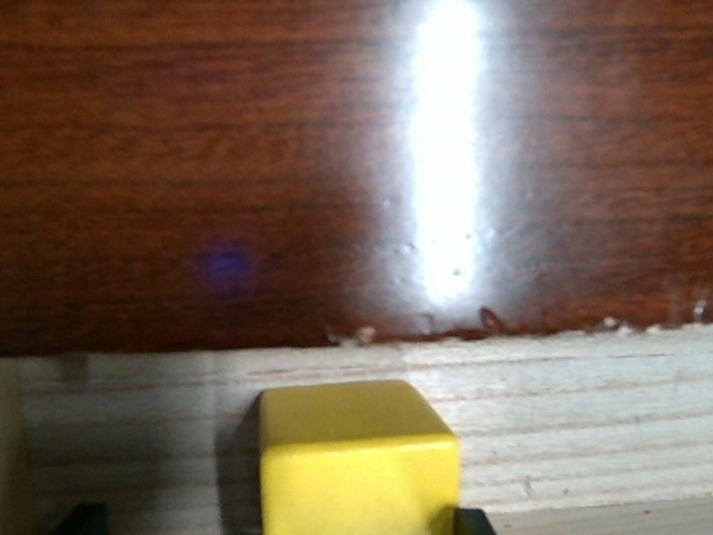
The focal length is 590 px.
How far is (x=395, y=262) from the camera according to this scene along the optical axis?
9.5cm

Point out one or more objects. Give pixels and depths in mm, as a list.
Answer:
- yellow block (360, 522): 141 mm

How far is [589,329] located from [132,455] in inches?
5.56

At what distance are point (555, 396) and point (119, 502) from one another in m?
0.147

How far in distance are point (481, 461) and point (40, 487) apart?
0.142 metres

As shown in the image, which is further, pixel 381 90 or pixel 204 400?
pixel 204 400

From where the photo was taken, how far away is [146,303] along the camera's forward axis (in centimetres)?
9.0

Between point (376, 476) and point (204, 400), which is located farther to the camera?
point (204, 400)

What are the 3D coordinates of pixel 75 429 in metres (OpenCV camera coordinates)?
(-0.087, 0.050, 0.173)

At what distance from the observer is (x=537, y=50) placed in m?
0.096

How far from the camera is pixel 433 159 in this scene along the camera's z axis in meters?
0.095

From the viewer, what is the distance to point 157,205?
3.50 inches

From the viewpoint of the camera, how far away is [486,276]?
0.321ft

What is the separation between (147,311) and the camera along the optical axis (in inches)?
3.55

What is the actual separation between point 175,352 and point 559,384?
14.5 cm

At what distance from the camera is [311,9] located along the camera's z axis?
9.0cm

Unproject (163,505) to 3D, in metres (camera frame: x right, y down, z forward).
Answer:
(-0.062, 0.076, 0.179)
